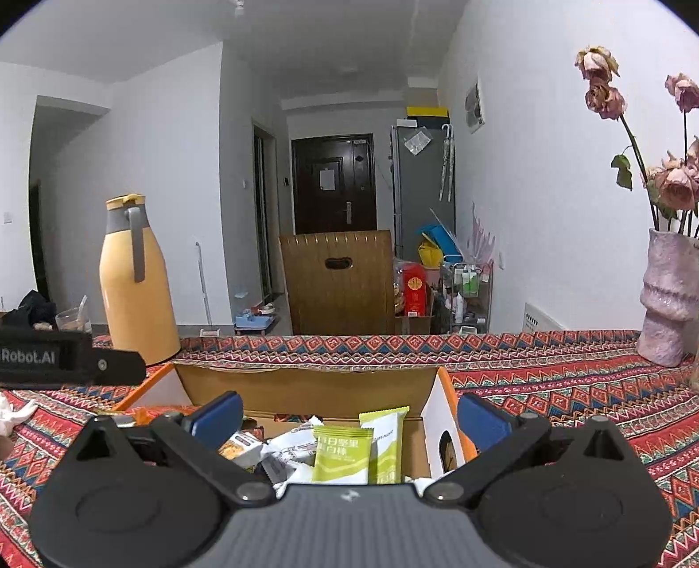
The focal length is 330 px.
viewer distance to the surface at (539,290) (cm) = 125.4
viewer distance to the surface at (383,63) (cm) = 309.2
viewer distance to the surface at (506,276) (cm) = 164.8
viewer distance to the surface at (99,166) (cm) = 253.8
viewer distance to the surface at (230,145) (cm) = 270.8
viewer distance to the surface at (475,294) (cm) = 181.3
